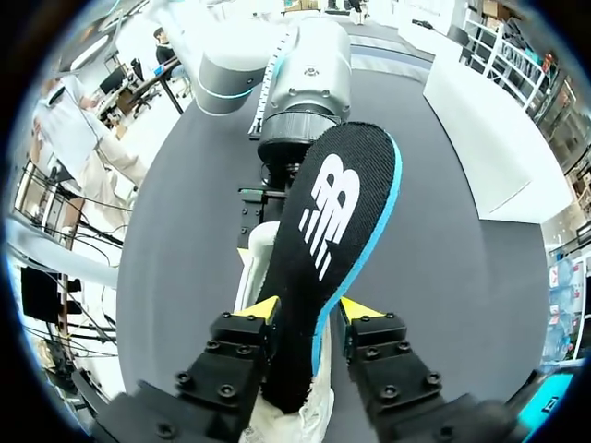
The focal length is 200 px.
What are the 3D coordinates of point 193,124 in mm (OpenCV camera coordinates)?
(-288, -256, 368)

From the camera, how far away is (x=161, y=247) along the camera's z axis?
25.4 centimetres

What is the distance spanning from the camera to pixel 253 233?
131 mm

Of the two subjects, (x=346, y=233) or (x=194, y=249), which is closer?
(x=346, y=233)

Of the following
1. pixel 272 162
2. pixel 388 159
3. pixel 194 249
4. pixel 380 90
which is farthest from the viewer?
pixel 380 90

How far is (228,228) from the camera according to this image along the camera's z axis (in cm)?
25.8

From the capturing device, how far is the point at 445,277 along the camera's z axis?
0.214 meters

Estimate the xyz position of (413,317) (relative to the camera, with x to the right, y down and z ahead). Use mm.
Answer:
(130, 114, 200)

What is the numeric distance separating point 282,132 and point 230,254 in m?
0.182

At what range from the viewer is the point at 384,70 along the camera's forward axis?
0.421m

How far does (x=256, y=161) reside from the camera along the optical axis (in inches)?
11.74

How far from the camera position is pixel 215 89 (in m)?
0.195

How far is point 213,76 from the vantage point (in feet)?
0.559

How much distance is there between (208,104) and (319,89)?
188 mm

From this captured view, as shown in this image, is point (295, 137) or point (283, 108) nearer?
point (295, 137)

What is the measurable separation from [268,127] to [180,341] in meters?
0.294

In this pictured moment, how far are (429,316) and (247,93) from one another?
16.06 inches
